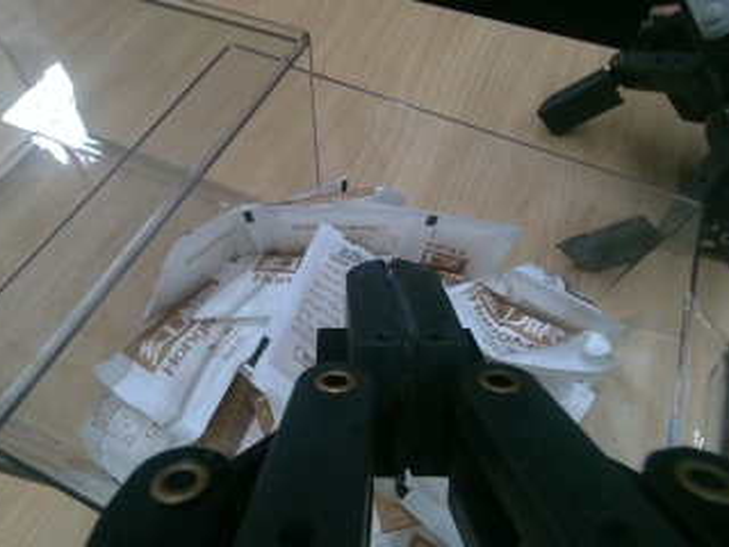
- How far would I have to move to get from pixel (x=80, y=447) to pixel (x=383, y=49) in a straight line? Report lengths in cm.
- About 29.7 centimetres, straight-line.
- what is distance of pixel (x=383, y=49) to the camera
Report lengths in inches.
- Its depth is about 13.3 inches.
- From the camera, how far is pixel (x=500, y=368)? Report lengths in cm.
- 7.6 centimetres, roughly.
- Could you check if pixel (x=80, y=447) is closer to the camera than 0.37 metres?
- yes
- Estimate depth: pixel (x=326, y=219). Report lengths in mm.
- 180 millimetres.
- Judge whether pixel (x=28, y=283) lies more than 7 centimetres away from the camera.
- yes
